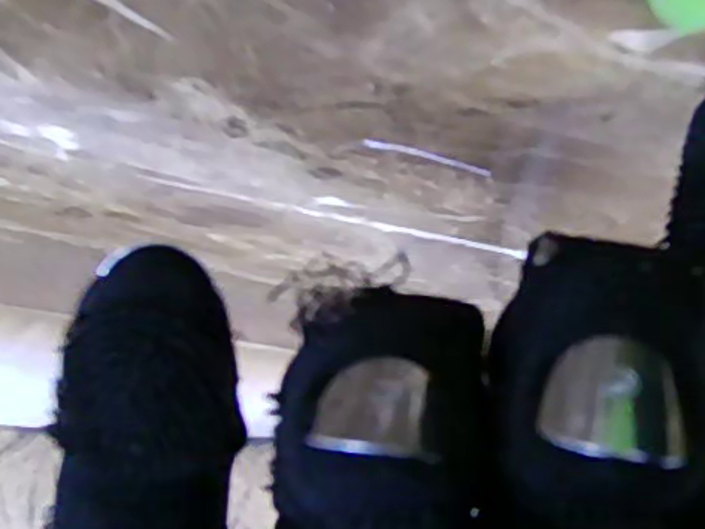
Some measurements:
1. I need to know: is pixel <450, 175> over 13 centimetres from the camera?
Yep.
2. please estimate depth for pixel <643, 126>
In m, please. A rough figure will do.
0.13 metres.
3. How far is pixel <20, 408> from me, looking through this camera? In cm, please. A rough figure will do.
35 centimetres.
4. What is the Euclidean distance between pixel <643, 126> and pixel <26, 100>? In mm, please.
130 millimetres.
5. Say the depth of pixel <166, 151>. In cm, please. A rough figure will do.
20 centimetres.
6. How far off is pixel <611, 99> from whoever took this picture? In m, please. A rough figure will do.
0.13 metres.
